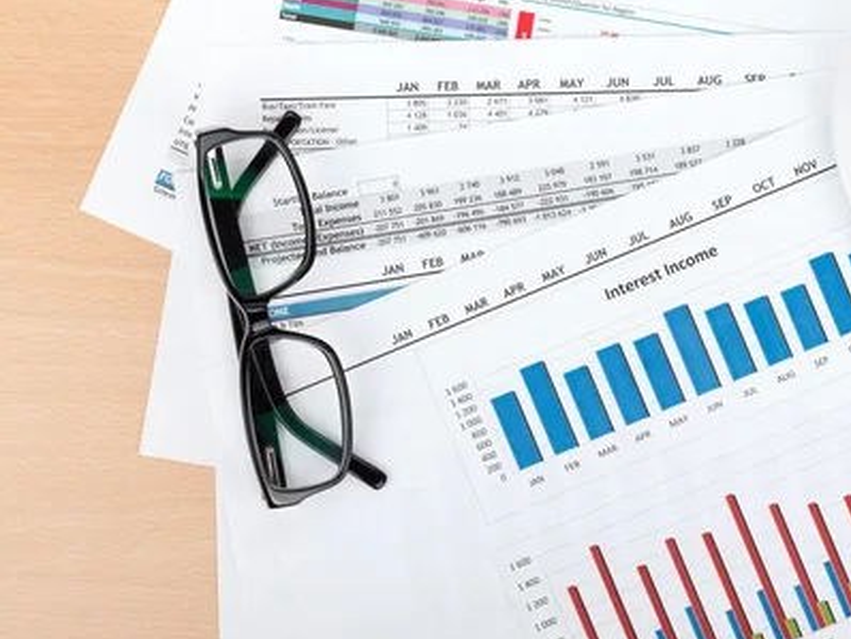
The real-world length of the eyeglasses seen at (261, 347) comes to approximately 14 cm.
